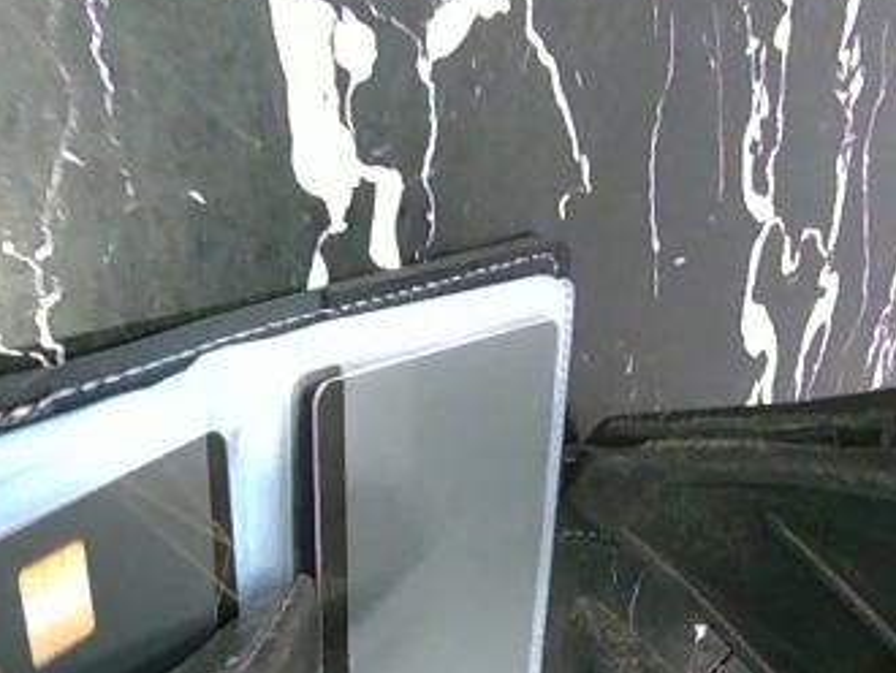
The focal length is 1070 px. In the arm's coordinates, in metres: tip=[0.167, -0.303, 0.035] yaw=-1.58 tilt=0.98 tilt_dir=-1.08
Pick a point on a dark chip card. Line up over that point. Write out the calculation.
Dark chip card: pixel (9, 628)
Where the gripper would land: (361, 591)
Error right in the picture ≈ -0.053 m
Error up in the picture ≈ 0.022 m, ignoring height (the point only appears below the landing spot because of the viewpoint)
Picture right, in the arm's axes = (cos(yaw), sin(yaw)) = (cos(-1.58), sin(-1.58)) = (-0.009, -1.000)
Picture up, in the arm's axes = (-sin(yaw), cos(yaw)) = (1.000, -0.009)
Move = error right × picture right + error up × picture up = -0.053 × (-0.009, -1.000) + 0.022 × (1.000, -0.009) = (0.022, 0.053) m
Target = tip + move = (0.167, -0.303) + (0.022, 0.053) = (0.189, -0.250) m
Length of the move = √(0.022² + 0.053²) = 0.057 m
Already lined up (within 0.02 m)? 0.057 ≥ 0.02, so no
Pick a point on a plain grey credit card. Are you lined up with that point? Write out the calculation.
Plain grey credit card: pixel (435, 576)
Where the gripper would land: (361, 591)
Error right in the picture ≈ 0.016 m
Error up in the picture ≈ -0.005 m
Picture right, in the arm's axes = (cos(yaw), sin(yaw)) = (cos(-1.58), sin(-1.58)) = (-0.009, -1.000)
Picture up, in the arm's axes = (-sin(yaw), cos(yaw)) = (1.000, -0.009)
Move = error right × picture right + error up × picture up = 0.016 × (-0.009, -1.000) + (-0.005) × (1.000, -0.009) = (-0.005, -0.016) m
Target = tip + move = (0.167, -0.303) + (-0.005, -0.016) = (0.162, -0.319) m
Length of the move = √((-0.005)² + (-0.016)²) = 0.017 m
Lined up (within 0.02 m)? 0.017 < 0.02, so yes
